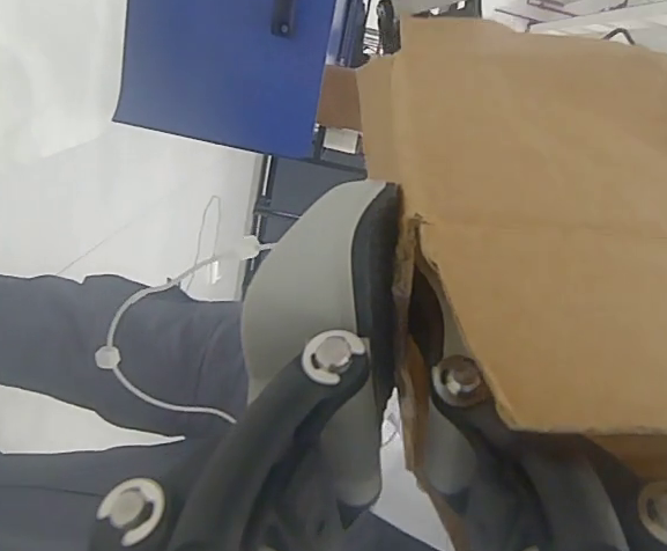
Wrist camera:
quick q: point (x=575, y=171) under 20 cm from the cam?
=> yes
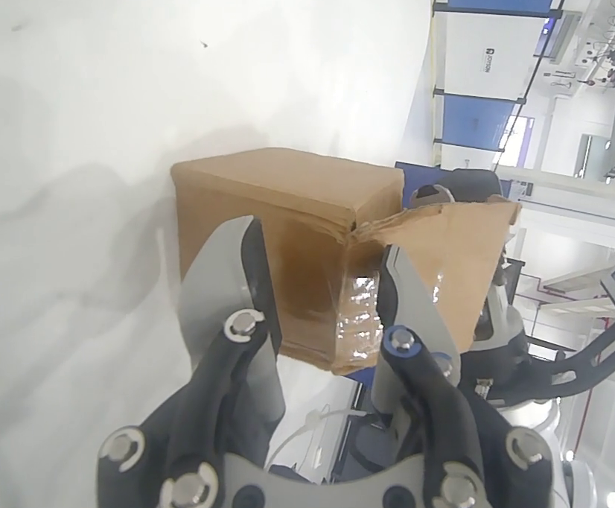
quick q: point (x=558, y=117) under 240 cm from the cam?
=> no
